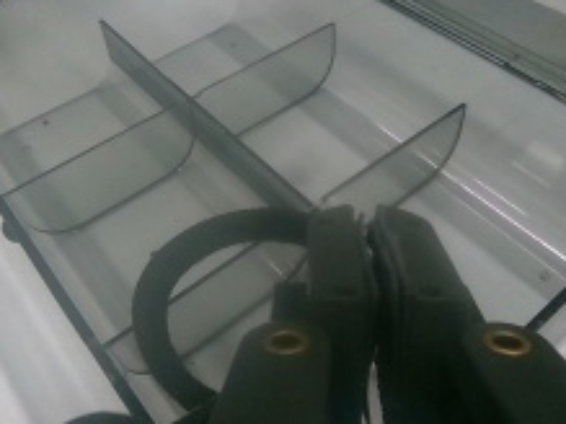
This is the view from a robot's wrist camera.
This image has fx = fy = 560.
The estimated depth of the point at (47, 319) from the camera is 159 mm.
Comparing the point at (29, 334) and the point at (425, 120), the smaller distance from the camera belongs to the point at (29, 334).
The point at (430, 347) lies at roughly 75 mm from the camera.
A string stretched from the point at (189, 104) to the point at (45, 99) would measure 78 mm.
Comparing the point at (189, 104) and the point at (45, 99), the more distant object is the point at (45, 99).
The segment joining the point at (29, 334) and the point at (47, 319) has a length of 6 mm.
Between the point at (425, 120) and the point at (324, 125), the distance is 36 mm.
